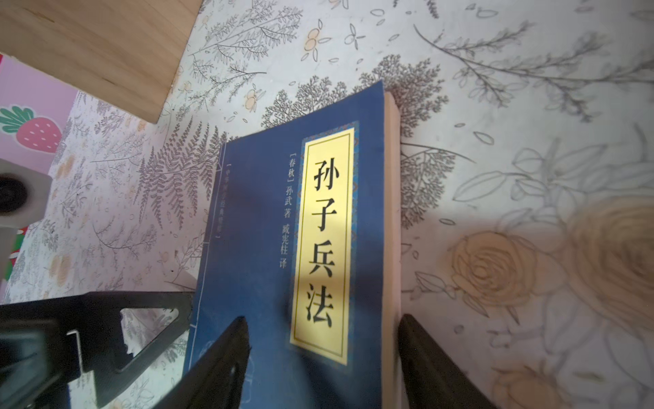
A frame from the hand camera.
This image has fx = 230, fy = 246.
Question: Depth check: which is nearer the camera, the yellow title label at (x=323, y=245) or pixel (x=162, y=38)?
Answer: Depth-wise, of the yellow title label at (x=323, y=245) and pixel (x=162, y=38), the nearer is the yellow title label at (x=323, y=245).

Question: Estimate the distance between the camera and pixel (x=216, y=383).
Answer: The camera sees pixel (x=216, y=383) at a depth of 0.068 m.

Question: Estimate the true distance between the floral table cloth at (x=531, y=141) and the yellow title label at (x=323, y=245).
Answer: A string stretched from the floral table cloth at (x=531, y=141) to the yellow title label at (x=323, y=245) would measure 0.092 m.

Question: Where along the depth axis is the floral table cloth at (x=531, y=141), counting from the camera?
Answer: The distance between the lens and the floral table cloth at (x=531, y=141) is 0.090 m.

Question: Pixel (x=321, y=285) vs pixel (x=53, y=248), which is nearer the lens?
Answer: Depth-wise, of pixel (x=321, y=285) and pixel (x=53, y=248), the nearer is pixel (x=321, y=285).

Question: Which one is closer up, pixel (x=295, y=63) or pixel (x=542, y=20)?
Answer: Checking pixel (x=295, y=63) against pixel (x=542, y=20), the one with less depth is pixel (x=542, y=20).

